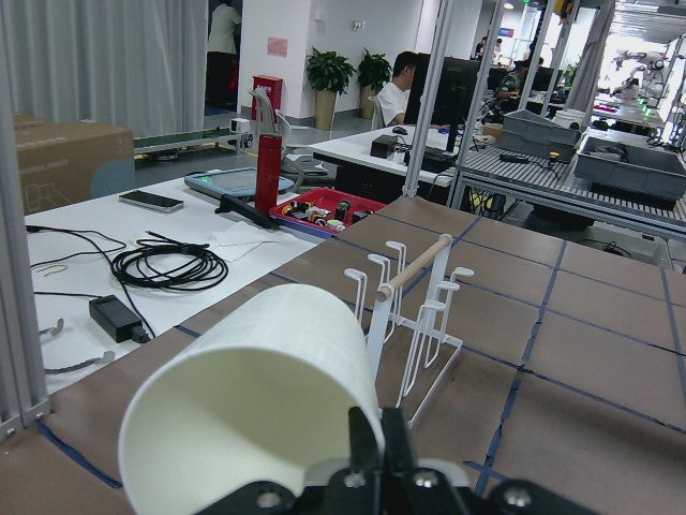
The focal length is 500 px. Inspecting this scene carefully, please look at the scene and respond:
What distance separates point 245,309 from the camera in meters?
0.191

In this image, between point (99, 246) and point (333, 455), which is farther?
point (99, 246)

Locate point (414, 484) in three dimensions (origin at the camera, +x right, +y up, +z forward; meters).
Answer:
(0.015, -0.050, 0.112)

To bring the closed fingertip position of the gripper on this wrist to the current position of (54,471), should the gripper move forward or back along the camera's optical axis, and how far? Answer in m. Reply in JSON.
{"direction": "forward", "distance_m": 0.335}

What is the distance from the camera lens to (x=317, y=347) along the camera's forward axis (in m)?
0.155

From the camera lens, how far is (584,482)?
58.1cm

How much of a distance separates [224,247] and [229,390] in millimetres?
1018

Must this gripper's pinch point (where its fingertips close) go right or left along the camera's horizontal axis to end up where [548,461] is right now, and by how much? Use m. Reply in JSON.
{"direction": "right", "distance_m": 0.234}

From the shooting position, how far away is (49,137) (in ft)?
8.934

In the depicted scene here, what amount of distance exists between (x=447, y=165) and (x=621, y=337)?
139.5 cm

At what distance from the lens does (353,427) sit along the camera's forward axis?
14.5 centimetres

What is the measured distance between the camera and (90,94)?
3662 mm

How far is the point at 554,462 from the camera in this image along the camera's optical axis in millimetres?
603

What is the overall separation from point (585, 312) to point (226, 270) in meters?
0.745

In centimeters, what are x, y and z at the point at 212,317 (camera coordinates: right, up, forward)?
(-20.8, -9.0, 78.0)

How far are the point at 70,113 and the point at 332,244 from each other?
3.289 metres

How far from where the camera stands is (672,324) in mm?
987

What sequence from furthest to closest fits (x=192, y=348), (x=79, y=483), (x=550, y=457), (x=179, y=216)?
1. (x=179, y=216)
2. (x=550, y=457)
3. (x=79, y=483)
4. (x=192, y=348)

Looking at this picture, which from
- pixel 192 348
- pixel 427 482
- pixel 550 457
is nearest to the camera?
pixel 427 482

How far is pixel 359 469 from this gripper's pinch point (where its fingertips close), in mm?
44

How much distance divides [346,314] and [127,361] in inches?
21.74

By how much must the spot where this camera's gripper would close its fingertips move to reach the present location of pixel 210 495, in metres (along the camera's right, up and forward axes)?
(-0.060, -0.025, 0.013)

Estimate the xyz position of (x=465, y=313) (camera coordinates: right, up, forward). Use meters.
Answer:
(0.220, -0.099, 0.912)

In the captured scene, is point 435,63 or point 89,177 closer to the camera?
point 435,63

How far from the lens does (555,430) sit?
0.656m

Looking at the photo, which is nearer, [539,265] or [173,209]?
[539,265]

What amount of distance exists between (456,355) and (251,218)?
0.760 meters
